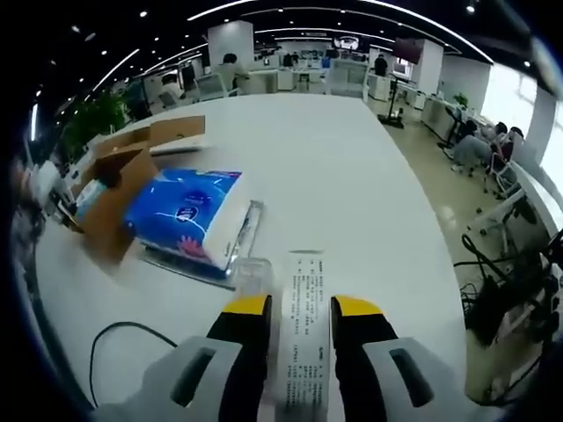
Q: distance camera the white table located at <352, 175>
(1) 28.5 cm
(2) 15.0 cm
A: 1
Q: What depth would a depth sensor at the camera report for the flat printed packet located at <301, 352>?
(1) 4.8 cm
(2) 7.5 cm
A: 2
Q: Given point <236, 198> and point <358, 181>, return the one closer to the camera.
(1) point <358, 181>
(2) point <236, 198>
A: 2
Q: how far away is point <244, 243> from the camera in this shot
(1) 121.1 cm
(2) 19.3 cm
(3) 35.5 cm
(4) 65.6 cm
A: 2
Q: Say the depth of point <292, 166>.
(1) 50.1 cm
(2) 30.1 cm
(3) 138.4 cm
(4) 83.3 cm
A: 2
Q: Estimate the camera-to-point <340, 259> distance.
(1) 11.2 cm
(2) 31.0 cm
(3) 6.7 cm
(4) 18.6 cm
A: 4
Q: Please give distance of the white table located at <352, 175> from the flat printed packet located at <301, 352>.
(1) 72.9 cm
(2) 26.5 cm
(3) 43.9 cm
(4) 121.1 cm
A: 2
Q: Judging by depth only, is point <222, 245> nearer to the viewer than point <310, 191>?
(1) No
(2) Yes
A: 2
